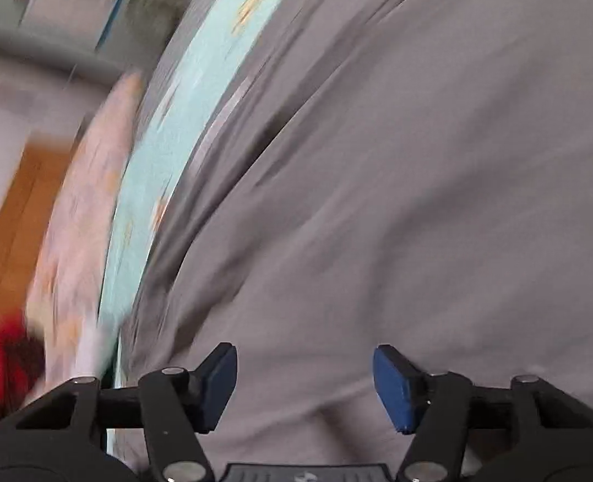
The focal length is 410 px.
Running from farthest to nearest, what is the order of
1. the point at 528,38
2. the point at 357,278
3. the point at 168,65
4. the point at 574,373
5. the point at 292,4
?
1. the point at 168,65
2. the point at 292,4
3. the point at 357,278
4. the point at 528,38
5. the point at 574,373

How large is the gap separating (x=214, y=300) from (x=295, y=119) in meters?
0.15

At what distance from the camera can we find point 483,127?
0.15 metres

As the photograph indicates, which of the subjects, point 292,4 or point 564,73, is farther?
point 292,4

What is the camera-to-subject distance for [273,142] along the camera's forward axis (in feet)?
0.91

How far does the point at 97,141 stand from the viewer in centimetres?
150.0

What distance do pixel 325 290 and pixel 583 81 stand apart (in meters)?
0.15

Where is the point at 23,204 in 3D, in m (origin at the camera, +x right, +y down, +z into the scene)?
(-1.301, -0.188, 1.640)

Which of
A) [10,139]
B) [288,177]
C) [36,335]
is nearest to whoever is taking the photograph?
[288,177]

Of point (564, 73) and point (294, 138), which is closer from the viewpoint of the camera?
point (564, 73)

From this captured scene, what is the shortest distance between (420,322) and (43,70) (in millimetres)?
3148

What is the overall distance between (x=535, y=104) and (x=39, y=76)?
3097 millimetres

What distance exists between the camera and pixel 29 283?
1.46 m

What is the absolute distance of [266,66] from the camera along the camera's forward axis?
1.235 ft

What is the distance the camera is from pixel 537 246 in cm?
11.9

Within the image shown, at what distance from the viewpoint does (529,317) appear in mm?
116

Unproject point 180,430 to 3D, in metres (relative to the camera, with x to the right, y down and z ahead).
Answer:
(-0.022, 0.035, 0.069)

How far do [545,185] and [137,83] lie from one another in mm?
1911

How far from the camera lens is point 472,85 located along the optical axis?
15.8 centimetres

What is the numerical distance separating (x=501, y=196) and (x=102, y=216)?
1310 millimetres

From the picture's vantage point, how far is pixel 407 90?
19.0 centimetres

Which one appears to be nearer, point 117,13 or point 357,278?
point 357,278

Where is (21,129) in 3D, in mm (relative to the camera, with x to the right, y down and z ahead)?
(-1660, -689, 2013)
